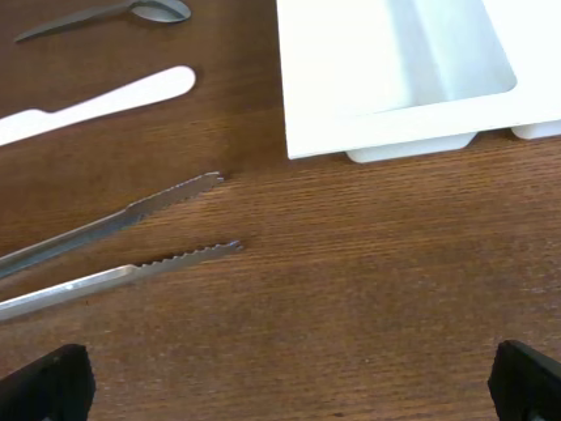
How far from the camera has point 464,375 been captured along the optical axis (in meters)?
0.16

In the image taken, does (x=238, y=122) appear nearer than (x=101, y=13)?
Yes

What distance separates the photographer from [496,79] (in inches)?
7.22

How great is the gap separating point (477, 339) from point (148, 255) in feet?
0.50

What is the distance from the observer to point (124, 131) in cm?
25.1

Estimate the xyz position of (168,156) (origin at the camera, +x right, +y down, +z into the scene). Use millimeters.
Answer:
(-62, -30, 236)

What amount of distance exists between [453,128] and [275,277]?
97 millimetres

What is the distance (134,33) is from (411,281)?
246mm

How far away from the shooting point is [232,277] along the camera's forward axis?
0.20 metres

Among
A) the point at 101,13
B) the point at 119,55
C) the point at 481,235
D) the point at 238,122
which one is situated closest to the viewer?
the point at 481,235

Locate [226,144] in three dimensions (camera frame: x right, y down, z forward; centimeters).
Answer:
(-2.9, -3.6, 23.2)

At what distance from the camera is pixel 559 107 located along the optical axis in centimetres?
15.8

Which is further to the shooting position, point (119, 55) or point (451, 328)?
point (119, 55)

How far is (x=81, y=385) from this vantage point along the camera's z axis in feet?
0.31

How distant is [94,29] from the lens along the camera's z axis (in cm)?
30.4

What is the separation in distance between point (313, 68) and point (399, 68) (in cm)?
7.8

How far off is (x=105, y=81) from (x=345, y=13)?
0.16 meters

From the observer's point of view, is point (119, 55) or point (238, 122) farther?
point (119, 55)

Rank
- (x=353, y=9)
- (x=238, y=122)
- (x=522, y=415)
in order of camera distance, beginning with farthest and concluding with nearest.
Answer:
(x=353, y=9) > (x=238, y=122) > (x=522, y=415)

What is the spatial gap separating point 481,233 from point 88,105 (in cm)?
23.5

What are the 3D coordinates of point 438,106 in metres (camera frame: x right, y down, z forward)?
(0.062, -0.041, 0.164)

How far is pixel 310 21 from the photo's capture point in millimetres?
192

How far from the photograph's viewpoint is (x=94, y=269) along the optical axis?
0.692ft
